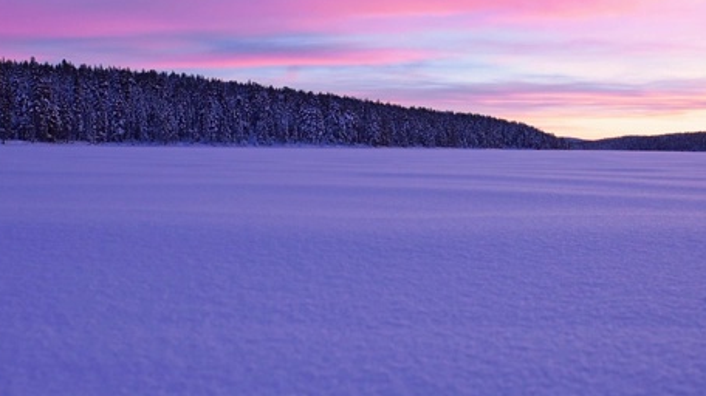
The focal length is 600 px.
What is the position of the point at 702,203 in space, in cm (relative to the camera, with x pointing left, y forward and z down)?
(-674, 1240, 11)

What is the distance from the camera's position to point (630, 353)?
369 centimetres

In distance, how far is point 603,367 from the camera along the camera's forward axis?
137 inches

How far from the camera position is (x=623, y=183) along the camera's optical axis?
18591 mm

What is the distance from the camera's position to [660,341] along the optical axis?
392 cm

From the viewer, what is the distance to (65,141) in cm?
7323

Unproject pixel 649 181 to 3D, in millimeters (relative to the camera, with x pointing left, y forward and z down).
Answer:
(-9099, 19582, -494)

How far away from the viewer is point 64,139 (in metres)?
72.9

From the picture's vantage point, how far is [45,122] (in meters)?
68.1

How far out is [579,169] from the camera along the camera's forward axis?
29361 mm

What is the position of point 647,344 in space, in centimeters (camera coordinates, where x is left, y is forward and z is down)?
(-179, 386, 90)

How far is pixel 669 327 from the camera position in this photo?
165 inches
